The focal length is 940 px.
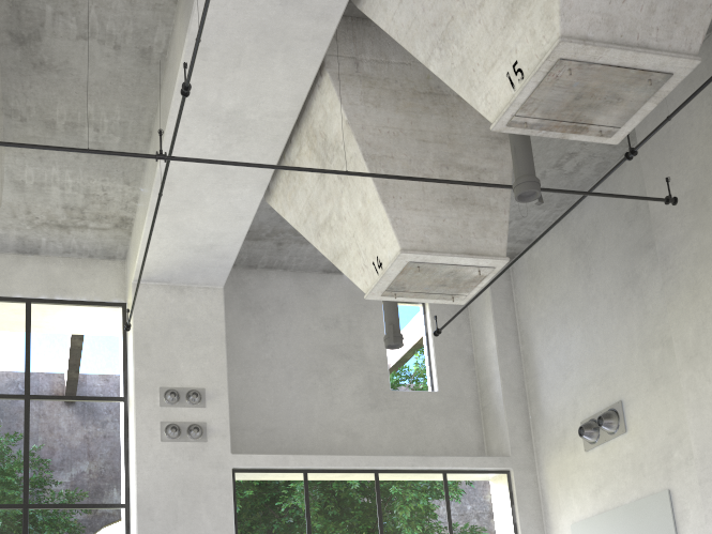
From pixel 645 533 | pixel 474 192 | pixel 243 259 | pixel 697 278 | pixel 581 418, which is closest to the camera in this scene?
pixel 474 192

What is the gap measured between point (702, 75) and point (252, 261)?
23.7 ft

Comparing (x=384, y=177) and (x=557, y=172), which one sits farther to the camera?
(x=557, y=172)

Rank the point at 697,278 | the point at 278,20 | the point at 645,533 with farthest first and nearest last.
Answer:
the point at 645,533
the point at 697,278
the point at 278,20

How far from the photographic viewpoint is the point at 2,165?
37.9ft

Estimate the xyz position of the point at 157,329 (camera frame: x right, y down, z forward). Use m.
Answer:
(-2.97, 0.91, 14.05)

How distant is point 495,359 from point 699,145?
210 inches

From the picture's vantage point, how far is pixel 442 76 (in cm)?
867

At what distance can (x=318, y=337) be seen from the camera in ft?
51.6

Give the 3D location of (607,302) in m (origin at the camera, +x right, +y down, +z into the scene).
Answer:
(3.56, 0.53, 13.76)

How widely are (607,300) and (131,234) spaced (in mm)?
7101

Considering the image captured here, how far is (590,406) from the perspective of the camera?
1385cm

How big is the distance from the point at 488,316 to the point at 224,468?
213 inches

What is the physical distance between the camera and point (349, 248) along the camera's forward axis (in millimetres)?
10748

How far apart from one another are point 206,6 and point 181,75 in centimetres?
238

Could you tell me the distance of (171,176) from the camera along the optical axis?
11.8 meters

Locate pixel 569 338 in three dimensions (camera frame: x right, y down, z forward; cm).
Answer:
(323, 110, 1461)

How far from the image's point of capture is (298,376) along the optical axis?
15.3 metres

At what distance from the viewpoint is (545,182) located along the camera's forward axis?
1433cm

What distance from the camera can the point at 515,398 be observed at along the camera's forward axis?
15.5 meters

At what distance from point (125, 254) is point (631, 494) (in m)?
8.43

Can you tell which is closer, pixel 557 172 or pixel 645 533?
pixel 645 533

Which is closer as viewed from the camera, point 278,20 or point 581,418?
point 278,20
